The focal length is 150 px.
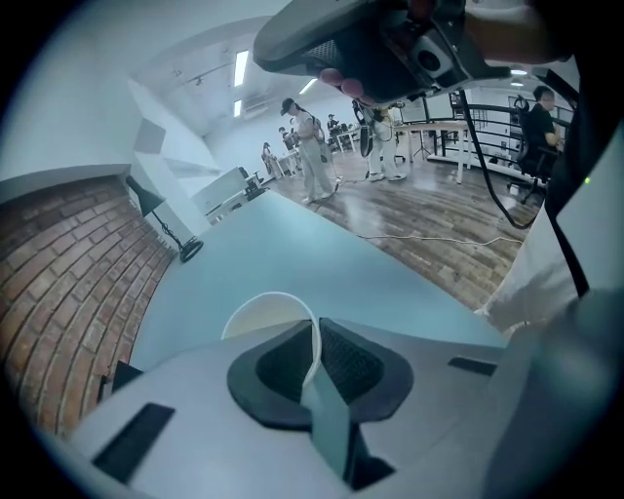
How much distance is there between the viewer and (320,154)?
7.107 feet

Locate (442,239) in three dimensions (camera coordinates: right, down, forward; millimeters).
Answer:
(1094, -64, 1031)

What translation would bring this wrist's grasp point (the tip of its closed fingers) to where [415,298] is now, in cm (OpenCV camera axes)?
(11.9, 1.2, 4.8)

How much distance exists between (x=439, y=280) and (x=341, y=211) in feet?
4.540

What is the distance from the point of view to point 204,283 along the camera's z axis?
368 mm

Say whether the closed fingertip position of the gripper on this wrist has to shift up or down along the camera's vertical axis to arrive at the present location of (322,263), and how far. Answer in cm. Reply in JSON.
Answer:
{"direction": "up", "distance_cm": 2.3}

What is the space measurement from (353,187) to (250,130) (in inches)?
166.24

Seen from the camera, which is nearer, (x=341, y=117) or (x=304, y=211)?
(x=304, y=211)

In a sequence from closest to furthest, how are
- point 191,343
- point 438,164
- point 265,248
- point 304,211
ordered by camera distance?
point 191,343
point 265,248
point 304,211
point 438,164

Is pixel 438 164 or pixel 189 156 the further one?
pixel 438 164

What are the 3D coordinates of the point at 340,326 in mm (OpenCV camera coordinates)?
(18, 53, 91)

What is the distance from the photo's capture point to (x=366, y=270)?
0.721 ft

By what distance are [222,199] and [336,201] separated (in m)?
1.543

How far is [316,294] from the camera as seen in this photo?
0.220 metres

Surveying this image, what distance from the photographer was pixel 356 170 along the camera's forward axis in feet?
9.749

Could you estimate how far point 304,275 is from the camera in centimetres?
25.9

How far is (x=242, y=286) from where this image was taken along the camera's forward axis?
0.300 meters

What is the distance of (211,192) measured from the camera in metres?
1.329

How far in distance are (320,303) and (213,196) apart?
1.699 m

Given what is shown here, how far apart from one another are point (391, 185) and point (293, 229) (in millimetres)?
2197

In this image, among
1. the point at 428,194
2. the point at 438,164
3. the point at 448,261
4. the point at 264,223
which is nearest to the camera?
the point at 264,223

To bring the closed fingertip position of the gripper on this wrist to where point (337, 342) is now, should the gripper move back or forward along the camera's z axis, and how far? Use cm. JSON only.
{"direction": "back", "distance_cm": 2.9}

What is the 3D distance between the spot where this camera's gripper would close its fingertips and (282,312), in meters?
0.036

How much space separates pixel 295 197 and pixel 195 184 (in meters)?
1.874

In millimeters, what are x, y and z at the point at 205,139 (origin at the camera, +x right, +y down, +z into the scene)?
(-3457, -3406, 3438)

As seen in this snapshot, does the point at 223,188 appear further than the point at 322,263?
Yes

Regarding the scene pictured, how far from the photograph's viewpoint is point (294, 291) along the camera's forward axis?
238 millimetres
